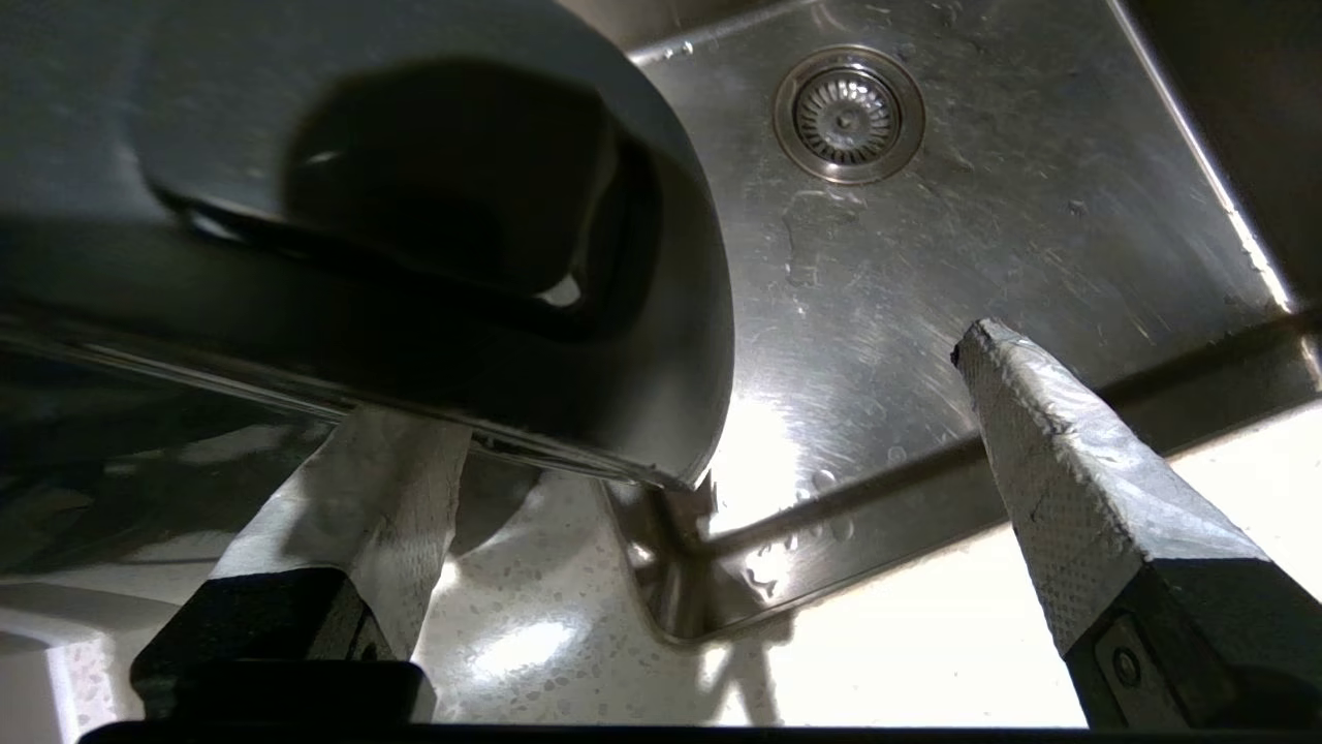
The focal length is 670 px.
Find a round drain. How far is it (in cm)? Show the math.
Position in the image: (847, 96)
Edges: (775, 115), (923, 115)
Size in pixels = 923 - 775 = 148 px
True size ≈ 11.7 cm
Depth = focal length * true size / size in pixels = 670 * 11.7 / 148 = 53.0 cm
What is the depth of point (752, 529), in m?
0.48
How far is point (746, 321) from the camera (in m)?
0.51
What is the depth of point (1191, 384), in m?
0.49
